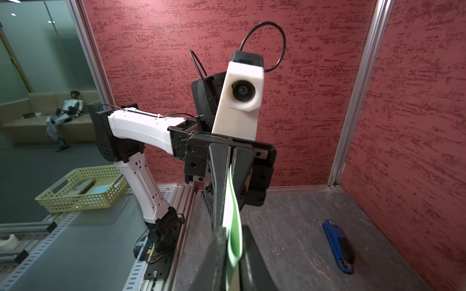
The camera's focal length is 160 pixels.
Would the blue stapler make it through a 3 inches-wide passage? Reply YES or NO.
YES.
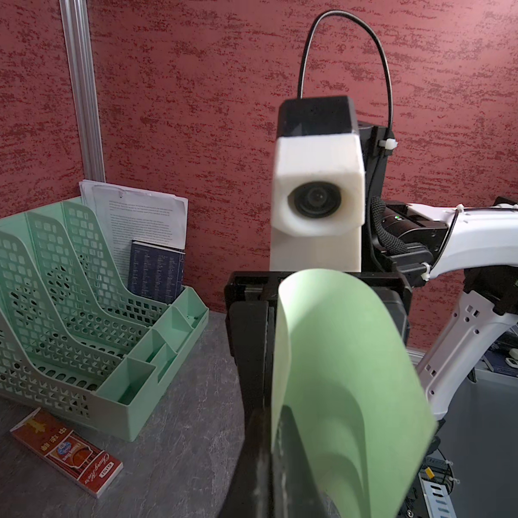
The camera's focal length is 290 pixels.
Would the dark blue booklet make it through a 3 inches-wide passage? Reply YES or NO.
NO.
